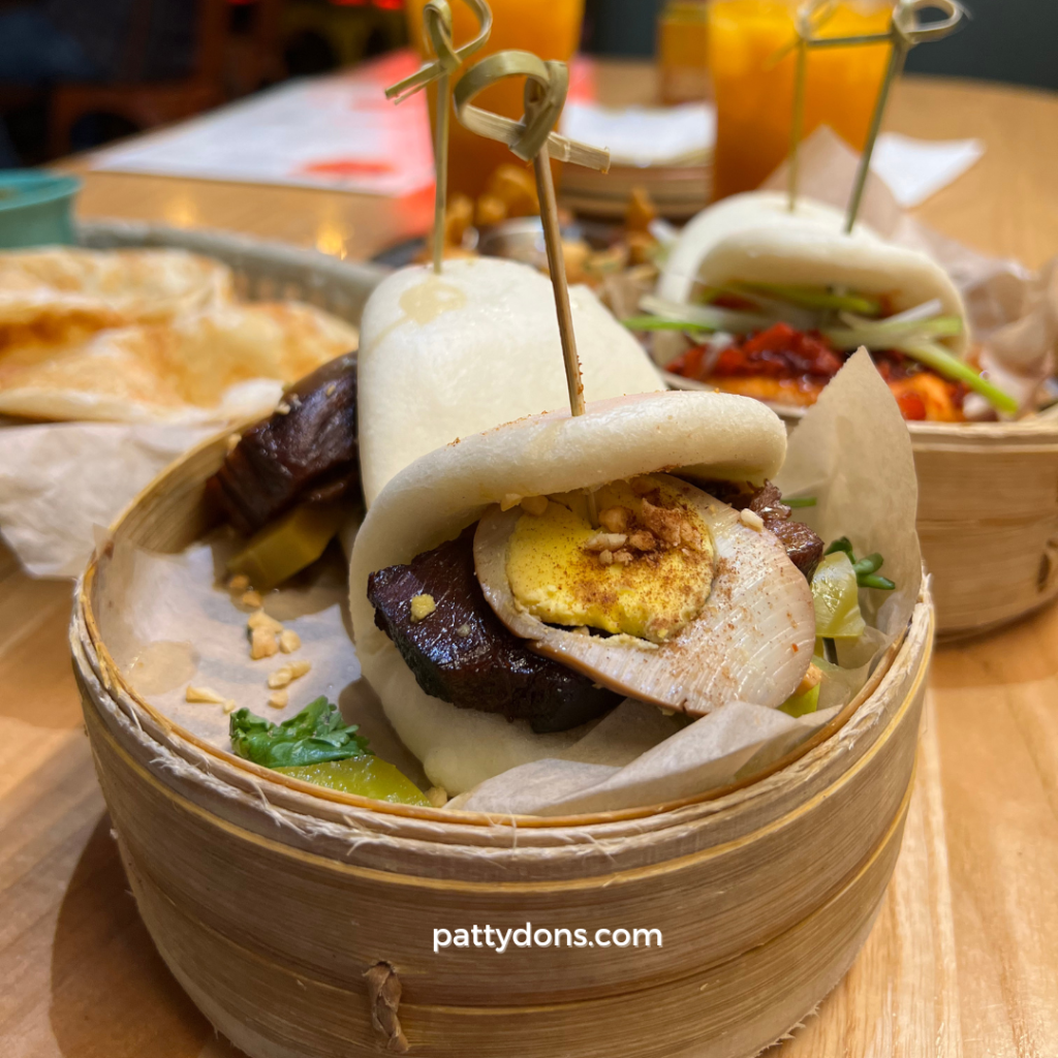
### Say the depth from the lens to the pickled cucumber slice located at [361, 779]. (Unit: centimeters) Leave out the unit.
25.4

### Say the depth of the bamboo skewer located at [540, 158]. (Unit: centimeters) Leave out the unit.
22.5

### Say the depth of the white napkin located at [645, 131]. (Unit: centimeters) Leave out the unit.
79.4

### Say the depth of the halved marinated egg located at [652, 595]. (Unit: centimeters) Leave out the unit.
24.7

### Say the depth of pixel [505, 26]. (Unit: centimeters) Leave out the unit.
59.5

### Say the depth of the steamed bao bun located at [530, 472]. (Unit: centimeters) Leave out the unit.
24.1

